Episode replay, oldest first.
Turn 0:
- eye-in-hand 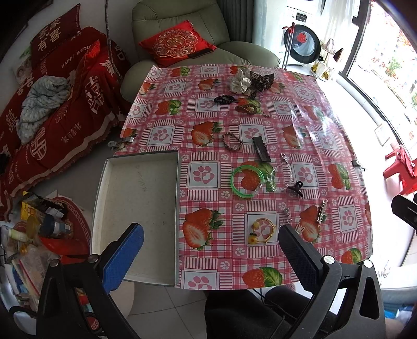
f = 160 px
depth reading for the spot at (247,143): 39.9 cm
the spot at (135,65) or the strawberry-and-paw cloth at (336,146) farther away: The spot at (135,65)
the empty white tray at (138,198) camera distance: 34.5 cm
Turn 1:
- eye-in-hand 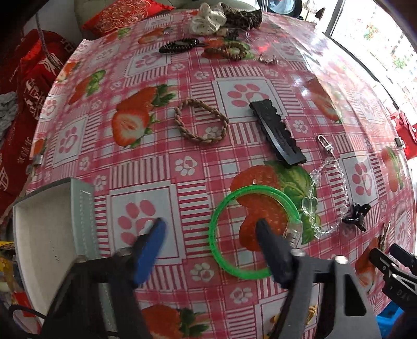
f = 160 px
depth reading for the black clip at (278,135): 14.3 cm
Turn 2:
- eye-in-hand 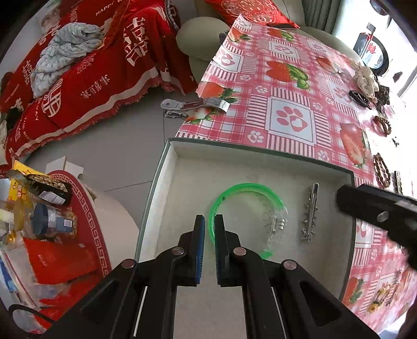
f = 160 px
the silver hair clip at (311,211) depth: 14.5 cm
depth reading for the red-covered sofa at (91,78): 57.0 cm
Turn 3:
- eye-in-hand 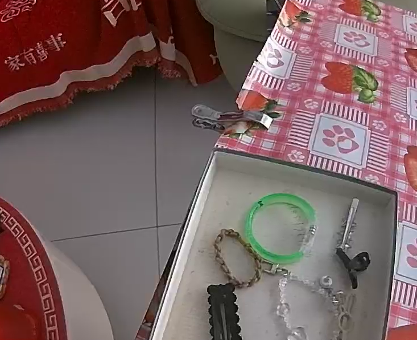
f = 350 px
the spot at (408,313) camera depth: 30.2 cm
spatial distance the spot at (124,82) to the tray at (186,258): 107.5 cm
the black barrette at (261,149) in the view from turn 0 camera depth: 38.3 cm
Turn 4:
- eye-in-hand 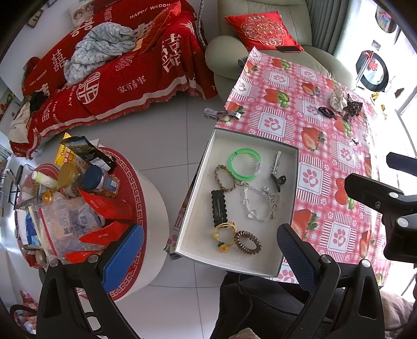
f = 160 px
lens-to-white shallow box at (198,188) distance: 34.8 cm
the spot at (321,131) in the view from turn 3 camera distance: 43.5 cm
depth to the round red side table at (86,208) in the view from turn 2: 38.3 cm
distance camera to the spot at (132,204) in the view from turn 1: 13.4 cm
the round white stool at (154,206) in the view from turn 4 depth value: 65.1 cm
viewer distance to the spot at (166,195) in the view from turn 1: 13.6 cm
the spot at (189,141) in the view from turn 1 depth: 14.9 cm
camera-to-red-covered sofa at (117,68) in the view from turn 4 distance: 77.5 cm
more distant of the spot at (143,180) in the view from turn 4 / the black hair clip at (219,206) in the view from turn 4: The spot at (143,180) in the view from turn 4
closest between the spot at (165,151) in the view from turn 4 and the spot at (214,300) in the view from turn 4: The spot at (214,300) in the view from turn 4
